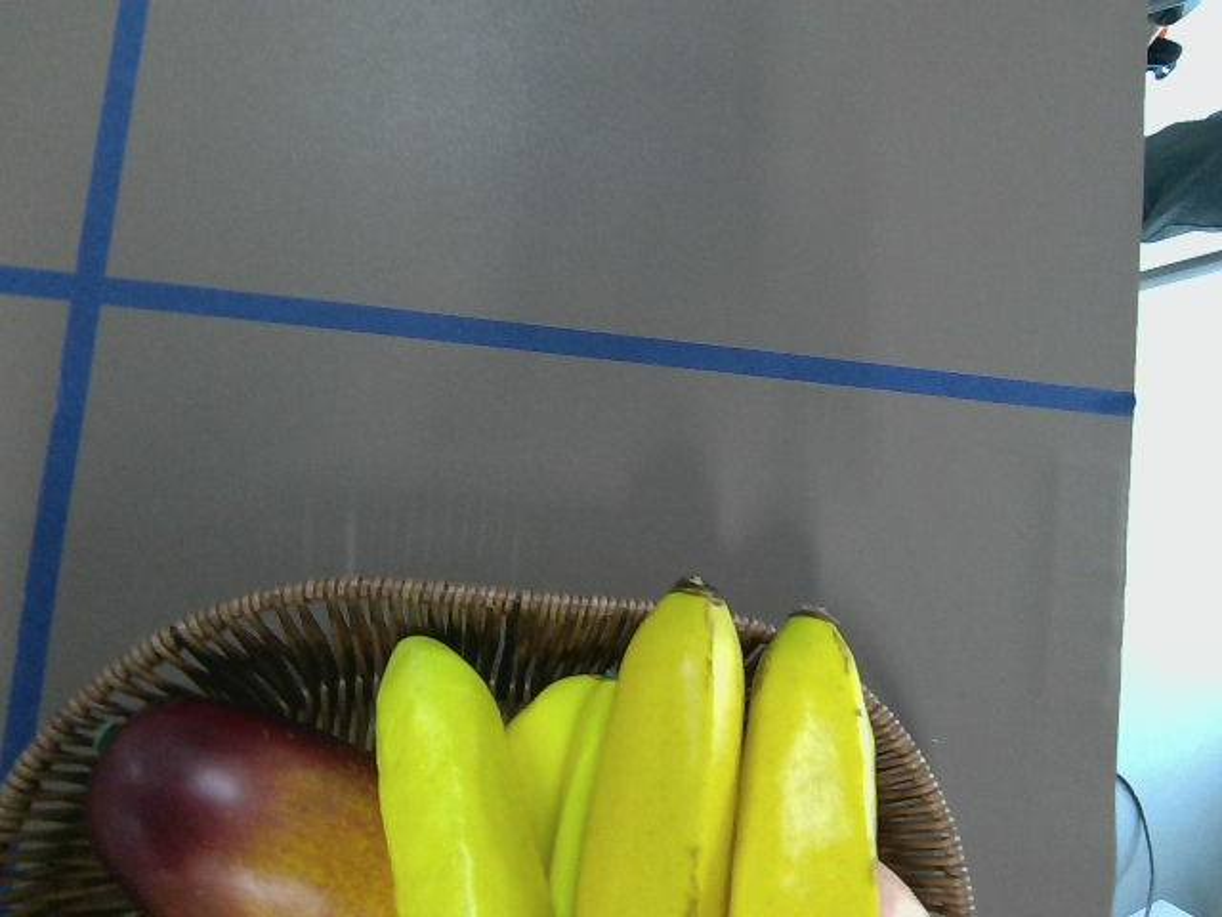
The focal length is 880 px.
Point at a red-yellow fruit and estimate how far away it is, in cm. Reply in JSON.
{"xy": [199, 805], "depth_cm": 24.4}
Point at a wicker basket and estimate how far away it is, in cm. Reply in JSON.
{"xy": [287, 631], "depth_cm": 28.3}
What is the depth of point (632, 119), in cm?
34.2
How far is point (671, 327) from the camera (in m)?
0.34
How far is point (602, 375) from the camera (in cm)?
33.4
